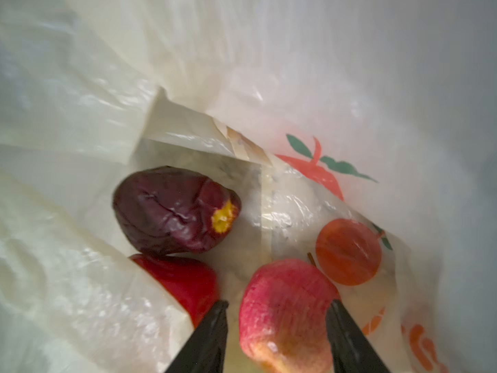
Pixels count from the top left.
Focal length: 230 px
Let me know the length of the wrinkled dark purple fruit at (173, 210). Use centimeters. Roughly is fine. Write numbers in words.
Eight centimetres.
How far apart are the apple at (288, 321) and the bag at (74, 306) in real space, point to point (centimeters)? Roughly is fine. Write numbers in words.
Ten centimetres.
